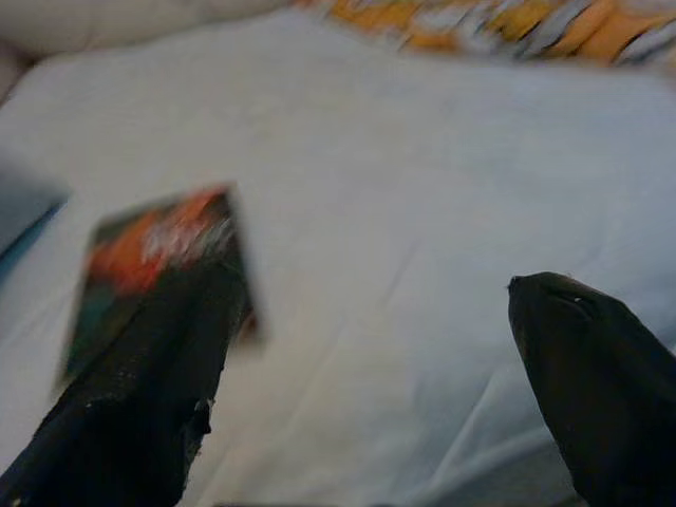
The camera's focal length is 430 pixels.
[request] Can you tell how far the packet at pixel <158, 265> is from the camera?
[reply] approx. 37cm
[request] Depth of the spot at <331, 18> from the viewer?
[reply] approx. 97cm
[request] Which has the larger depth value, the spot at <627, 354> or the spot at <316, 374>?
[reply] the spot at <316, 374>
